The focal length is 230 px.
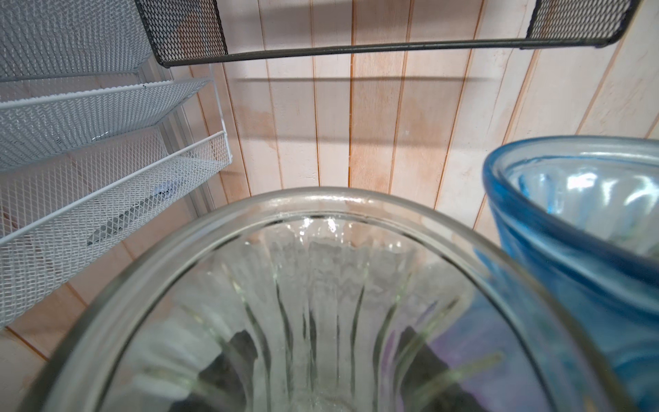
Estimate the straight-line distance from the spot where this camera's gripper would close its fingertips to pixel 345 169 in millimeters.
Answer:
306

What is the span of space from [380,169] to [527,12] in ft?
0.722

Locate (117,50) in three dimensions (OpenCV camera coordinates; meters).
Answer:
(-0.223, -0.164, 0.250)

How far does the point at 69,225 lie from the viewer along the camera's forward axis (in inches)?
7.53

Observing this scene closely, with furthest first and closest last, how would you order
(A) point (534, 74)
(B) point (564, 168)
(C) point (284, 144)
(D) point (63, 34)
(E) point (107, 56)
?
(C) point (284, 144)
(A) point (534, 74)
(E) point (107, 56)
(D) point (63, 34)
(B) point (564, 168)

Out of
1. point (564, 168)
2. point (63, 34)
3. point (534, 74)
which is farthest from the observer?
point (534, 74)

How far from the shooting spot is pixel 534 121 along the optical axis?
0.946 feet

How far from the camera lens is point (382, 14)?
0.893ft

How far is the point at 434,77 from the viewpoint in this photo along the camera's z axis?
0.291 m

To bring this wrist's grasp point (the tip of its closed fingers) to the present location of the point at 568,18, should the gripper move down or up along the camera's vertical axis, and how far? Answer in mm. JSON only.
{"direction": "up", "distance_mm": 181}

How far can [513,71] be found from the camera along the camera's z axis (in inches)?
10.67

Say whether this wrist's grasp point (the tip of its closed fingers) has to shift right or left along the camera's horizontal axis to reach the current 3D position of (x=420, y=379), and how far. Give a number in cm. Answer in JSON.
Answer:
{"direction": "right", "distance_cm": 3.3}

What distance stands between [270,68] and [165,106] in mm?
144

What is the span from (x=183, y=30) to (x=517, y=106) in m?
0.386

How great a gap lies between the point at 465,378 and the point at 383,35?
326 mm

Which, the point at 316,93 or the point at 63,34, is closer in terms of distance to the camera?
the point at 63,34

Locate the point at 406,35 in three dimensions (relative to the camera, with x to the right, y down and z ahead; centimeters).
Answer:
(10.1, -19.9, 27.6)

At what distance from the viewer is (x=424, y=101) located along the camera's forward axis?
306 millimetres

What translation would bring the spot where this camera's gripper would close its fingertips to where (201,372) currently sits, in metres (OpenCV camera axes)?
(-0.046, 0.006, -0.006)

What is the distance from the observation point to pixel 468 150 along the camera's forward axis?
32.1 cm

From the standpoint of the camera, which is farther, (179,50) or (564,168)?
(179,50)

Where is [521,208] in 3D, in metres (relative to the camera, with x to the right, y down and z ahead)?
(0.058, -0.001, 0.067)

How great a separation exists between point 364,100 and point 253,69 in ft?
0.545

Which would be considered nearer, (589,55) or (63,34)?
(63,34)

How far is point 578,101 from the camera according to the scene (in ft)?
0.885

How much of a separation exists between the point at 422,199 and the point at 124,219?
15.11 inches

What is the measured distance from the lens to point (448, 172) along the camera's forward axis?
0.341 meters
